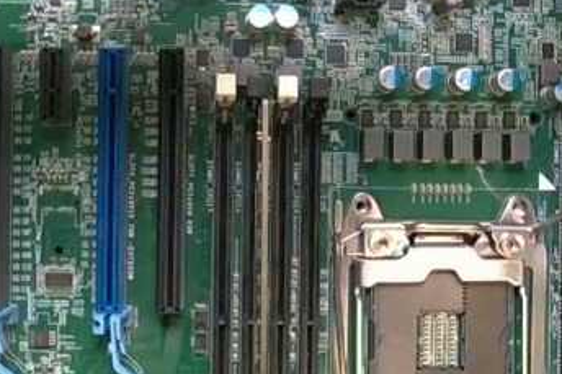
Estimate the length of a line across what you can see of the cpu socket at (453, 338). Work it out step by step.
Actual size ~ 7.8 cm
Edges: (332, 338), (546, 338)
Size in pixels = 546 - 332 = 214 px
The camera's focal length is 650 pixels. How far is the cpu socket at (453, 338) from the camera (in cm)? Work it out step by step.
Distance = focal length * actual size / size in pixels = 650 * 7.8 / 214 = 23.7 cm
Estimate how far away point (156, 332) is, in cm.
22.9
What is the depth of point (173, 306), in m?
0.220
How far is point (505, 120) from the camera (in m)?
0.231
